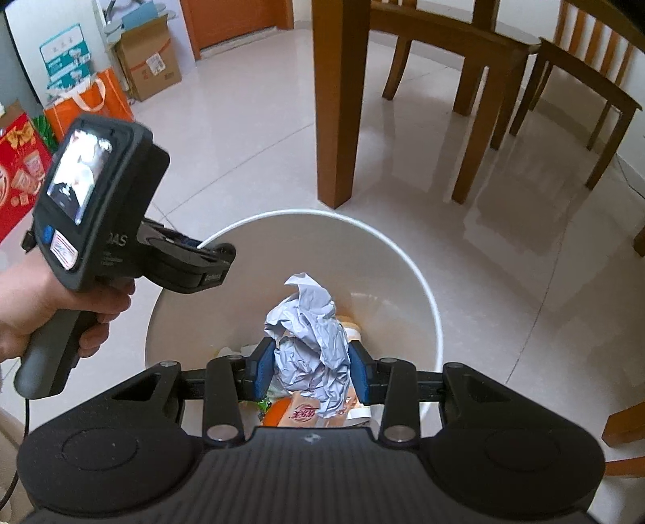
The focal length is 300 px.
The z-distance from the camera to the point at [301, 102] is 86.4 centimetres.
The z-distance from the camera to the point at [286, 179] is 67.2 centimetres.
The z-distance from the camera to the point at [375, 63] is 106.6 centimetres.
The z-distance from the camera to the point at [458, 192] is 61.5 centimetres.
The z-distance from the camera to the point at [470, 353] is 46.9 centimetres.
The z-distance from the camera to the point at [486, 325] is 49.3 centimetres.
